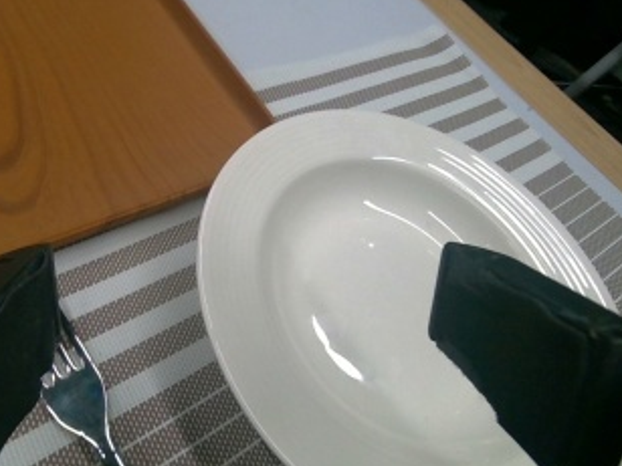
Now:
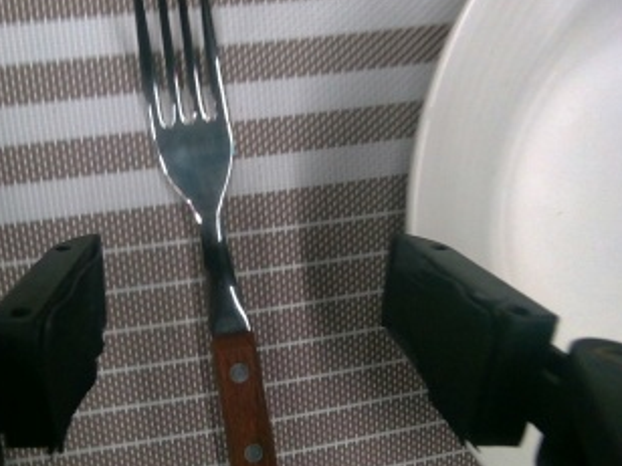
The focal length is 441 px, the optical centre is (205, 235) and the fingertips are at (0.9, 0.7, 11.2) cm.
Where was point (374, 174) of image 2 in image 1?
[198, 367]
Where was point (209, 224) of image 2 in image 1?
[103, 444]
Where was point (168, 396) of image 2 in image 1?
out of view
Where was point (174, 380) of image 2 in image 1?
out of view
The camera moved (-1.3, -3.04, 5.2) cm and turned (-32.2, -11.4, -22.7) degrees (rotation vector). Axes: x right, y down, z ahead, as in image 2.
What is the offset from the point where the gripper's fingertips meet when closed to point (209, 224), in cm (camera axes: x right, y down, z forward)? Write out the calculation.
Same point in image 1: (103, 444)
Lens distortion: small
Without the rotation = (103, 444) rotated by (32.2, 11.4, 22.7) degrees = (178, 153)
Disparity in y = 153 − 224 = -71 px
Pixels from centre = 153 − 235 = -82 px
Depth = (focal length × move down − pixels from centre × move ahead) ÷ disparity = (441 × (-3.04) − (-82) × 5.2) ÷ (-71) = (-1340.64 − (-426.4)) ÷ (-71) = -914.24 ÷ (-71) = 12.9 cm
Right of the camera = (x − centre x) × depth ÷ focal length = (209 − 205) × 12.9 ÷ 441 = 0.1 cm
Down from the camera = (y − centre y) × depth ÷ focal length = (224 − 235) × 12.9 ÷ 441 = -0.3 cm
From the fingertips = (right, down, depth) − fingertips = (0.1, -0.3, 12.9) − (0.9, 0.7, 11.2) = (-0.8, -1.0, 1.7) cm
Would closing now pinch that exact spot? no
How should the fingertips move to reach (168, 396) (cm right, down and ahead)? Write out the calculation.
Same point in image 1: out of view, so can't triangulate
Depth ≈ 14.1 cm
Right of the camera = (x − centre x) × depth ÷ focal length = (168 − 205) × 14.1 ÷ 441 = -1.2 cm
Down from the camera = (y − centre y) × depth ÷ focal length = (396 − 235) × 14.1 ÷ 441 = 5.1 cm
From the fingertips = (right, down, depth) − fingertips = (-1.2, 5.1, 14.1) − (0.9, 0.7, 11.2) = (-2.1, 4.4, 2.9) cm
Would closing now pinch that exact spot? no
